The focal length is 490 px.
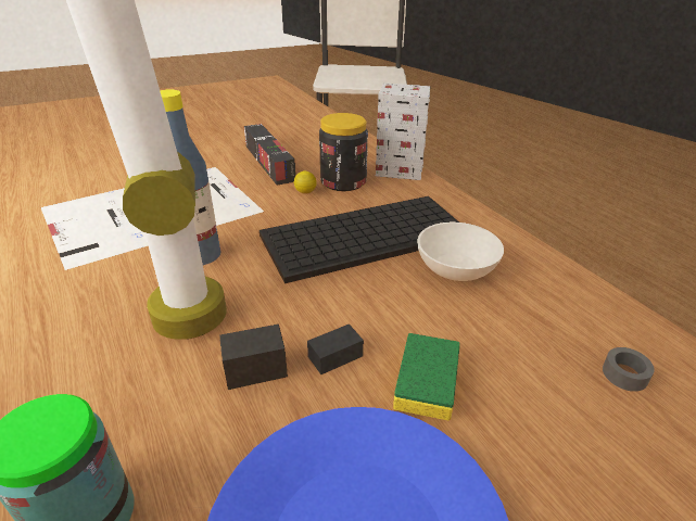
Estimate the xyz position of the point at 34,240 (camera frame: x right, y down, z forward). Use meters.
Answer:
(-0.463, -0.030, 0.756)

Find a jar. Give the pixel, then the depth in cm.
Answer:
(343,151), 84.5 cm

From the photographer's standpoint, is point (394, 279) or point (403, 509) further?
point (394, 279)

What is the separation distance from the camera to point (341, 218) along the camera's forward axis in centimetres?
78.1

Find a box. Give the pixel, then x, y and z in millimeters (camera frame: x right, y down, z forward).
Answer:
[270,154], at (-140, -194, 911)

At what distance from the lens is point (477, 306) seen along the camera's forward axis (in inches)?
24.87

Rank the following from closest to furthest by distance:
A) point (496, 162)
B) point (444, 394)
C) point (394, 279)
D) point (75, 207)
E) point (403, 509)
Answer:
point (403, 509), point (444, 394), point (394, 279), point (75, 207), point (496, 162)

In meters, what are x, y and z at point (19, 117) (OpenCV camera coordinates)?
(-0.762, -0.332, 1.186)

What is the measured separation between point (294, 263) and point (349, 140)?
0.27m

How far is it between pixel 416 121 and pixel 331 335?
0.48m

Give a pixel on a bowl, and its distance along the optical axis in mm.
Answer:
(459, 250), 724 mm

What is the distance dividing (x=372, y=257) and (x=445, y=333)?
0.17 m

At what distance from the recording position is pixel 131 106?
1.452 feet

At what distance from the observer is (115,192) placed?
883 mm

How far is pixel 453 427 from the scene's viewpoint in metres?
0.48

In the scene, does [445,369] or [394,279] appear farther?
[394,279]

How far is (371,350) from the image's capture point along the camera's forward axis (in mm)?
569

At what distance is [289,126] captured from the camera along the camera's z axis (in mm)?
1166

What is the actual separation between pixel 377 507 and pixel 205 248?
0.42 meters

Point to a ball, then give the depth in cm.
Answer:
[305,182], 85.9 cm

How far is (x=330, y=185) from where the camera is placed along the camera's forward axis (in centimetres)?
88.9
